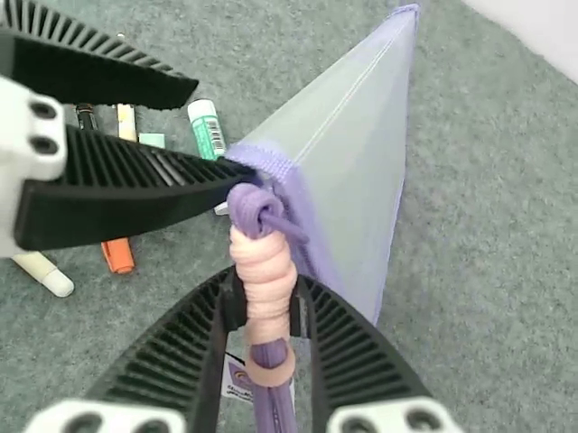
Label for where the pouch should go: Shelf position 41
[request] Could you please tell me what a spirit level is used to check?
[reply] Whether a surface is level or plumb
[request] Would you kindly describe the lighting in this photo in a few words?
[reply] Bright and fairly even
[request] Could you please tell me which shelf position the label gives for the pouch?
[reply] Shelf position 41
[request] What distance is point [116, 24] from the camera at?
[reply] 31 cm from the camera.
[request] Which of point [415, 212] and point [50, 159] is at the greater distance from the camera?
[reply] The more distant is point [415, 212].
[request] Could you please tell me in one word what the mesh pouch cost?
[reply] Unknown
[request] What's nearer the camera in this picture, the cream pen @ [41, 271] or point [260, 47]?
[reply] The cream pen @ [41, 271] is closer to the camera.
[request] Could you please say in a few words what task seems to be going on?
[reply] Handling a mesh pouch, perhaps to pack stationery
